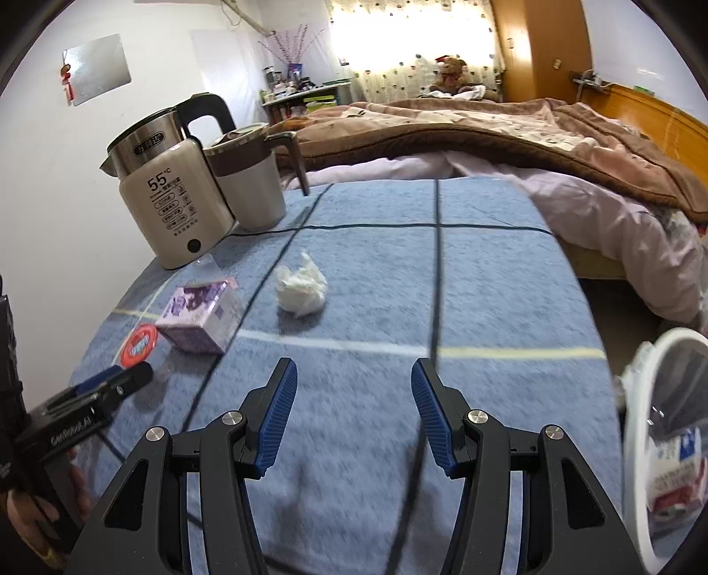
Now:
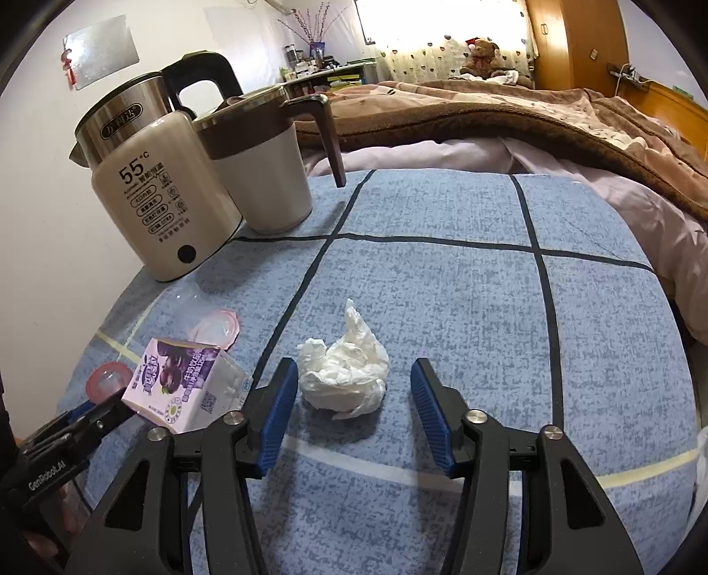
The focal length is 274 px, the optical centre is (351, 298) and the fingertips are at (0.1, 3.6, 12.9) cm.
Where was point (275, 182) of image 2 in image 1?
[260, 193]
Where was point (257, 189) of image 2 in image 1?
[248, 198]
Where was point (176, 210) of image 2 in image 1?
[188, 212]
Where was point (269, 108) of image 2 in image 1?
[257, 141]
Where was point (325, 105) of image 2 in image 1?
[294, 140]
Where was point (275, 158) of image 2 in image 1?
[260, 177]
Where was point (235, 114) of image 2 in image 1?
[233, 146]
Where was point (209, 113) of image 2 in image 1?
[214, 143]
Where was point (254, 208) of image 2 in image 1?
[245, 211]
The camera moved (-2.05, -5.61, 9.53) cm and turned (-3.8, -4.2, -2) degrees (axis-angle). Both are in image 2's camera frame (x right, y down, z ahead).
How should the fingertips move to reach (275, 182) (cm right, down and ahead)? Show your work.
In image 1: (260, 193)
Lens distortion: too large to triangulate
Depth ≈ 21.5 cm
Right of the camera ≈ -6.6 cm
Down from the camera ≈ -10.1 cm
Offset = (right, down, depth) − fingertips = (-6.6, -10.1, 21.5) − (0.1, 3.6, 12.9) = (-6.7, -13.7, 8.6) cm
Between the fingers? no
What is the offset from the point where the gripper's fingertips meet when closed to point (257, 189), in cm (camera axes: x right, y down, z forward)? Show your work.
In image 1: (248, 198)
Lens distortion: too large to triangulate
Depth ≈ 21.5 cm
Right of the camera ≈ -8.2 cm
Down from the camera ≈ -9.5 cm
Offset = (right, down, depth) − fingertips = (-8.2, -9.5, 21.5) − (0.1, 3.6, 12.9) = (-8.3, -13.1, 8.6) cm
Between the fingers? no
